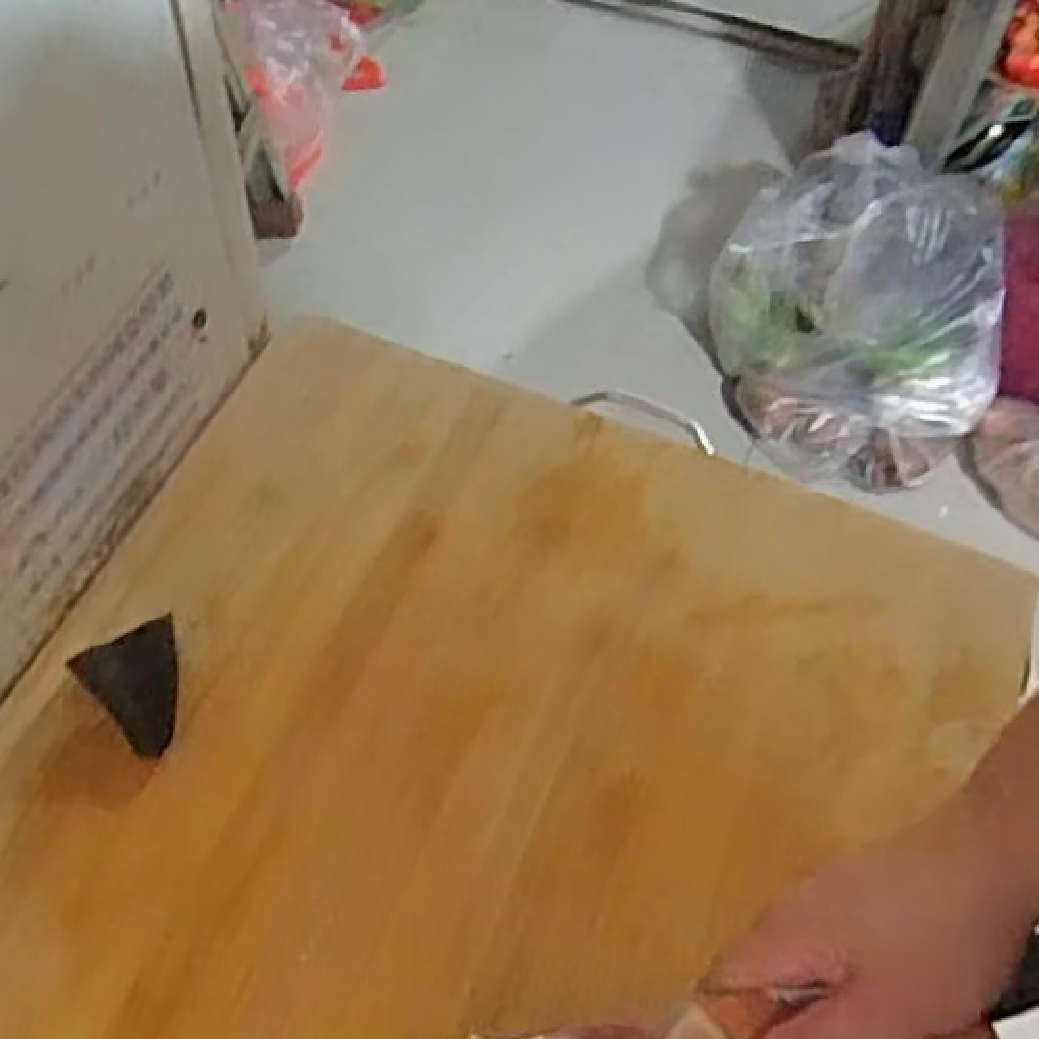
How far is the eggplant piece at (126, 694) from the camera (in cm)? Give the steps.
Opposite edges: (156, 617), (156, 760)
Physical span ≈ 5.7 cm
Apparent span = 760 - 617 = 143 px
Focal length ≈ 1180 px
Depth = focal length × physical span / apparent span = 1180 × 5.7 / 143 = 47.0 cm
